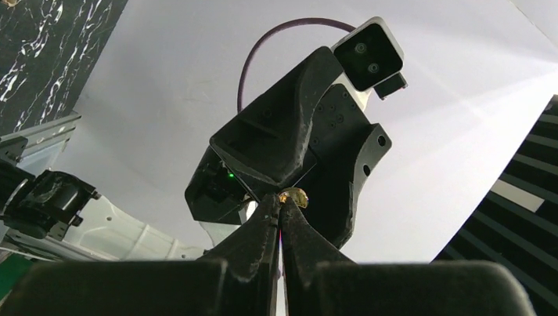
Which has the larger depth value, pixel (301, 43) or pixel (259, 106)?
pixel (301, 43)
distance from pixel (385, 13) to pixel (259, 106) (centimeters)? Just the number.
65.3
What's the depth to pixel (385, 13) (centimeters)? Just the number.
74.6
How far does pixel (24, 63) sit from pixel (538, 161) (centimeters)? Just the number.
261.7
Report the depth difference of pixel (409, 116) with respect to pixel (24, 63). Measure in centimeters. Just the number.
37.9
